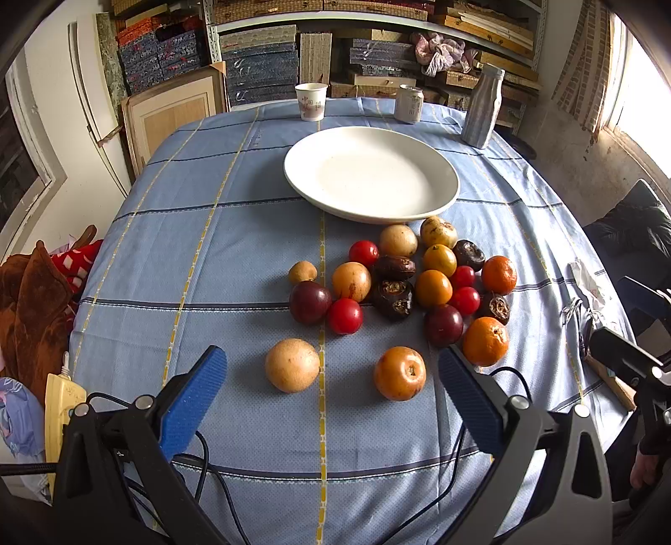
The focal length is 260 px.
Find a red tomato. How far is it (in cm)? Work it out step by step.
Pixel: (346, 315)
Edges: (344, 298), (344, 334)
Span in the image = 334 - 298 = 36 px
True span ≈ 3.2 cm
Depth = focal length * true span / span in the image = 260 * 3.2 / 36 = 23.1 cm
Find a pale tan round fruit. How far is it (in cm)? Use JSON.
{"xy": [292, 362], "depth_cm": 19.2}
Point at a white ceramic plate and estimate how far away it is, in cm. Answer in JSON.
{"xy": [367, 175], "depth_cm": 36.7}
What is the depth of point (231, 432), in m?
0.182
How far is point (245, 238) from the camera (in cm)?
30.4
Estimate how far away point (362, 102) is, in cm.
56.9
